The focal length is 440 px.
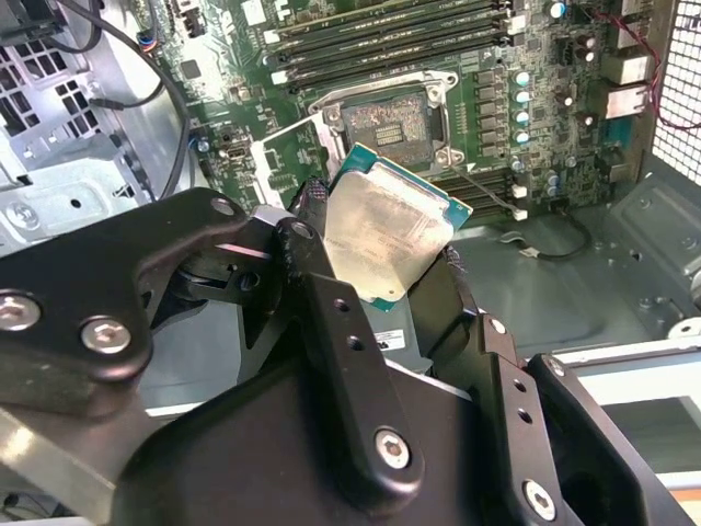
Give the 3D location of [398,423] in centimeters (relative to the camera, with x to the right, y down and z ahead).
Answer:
(0.8, 2.5, 6.6)

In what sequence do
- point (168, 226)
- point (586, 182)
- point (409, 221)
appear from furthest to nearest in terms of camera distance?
point (586, 182)
point (409, 221)
point (168, 226)

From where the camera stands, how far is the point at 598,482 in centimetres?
8.8

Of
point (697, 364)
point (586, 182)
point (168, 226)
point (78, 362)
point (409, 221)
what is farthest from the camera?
point (586, 182)

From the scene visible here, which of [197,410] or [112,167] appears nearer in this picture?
[197,410]

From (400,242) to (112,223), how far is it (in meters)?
0.089

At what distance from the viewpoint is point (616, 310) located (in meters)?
0.255

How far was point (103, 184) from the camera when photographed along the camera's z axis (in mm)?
249

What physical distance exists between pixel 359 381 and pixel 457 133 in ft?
0.898

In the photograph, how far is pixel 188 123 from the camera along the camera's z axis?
0.961ft

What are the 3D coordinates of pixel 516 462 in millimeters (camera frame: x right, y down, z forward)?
(28, 33, 71)

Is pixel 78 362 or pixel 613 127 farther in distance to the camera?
pixel 613 127

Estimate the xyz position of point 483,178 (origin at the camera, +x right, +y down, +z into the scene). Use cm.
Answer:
(10.2, -6.2, 32.7)

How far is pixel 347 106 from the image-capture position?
29.7cm

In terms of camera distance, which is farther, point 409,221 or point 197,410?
point 409,221

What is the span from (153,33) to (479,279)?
0.265 metres

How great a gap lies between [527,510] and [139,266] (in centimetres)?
7.3

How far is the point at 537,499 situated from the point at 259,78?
0.948 feet

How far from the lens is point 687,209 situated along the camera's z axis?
0.242 metres

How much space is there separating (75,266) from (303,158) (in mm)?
266

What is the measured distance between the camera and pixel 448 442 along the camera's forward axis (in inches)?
3.04

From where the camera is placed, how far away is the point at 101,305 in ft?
0.212

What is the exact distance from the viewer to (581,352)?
0.228 meters
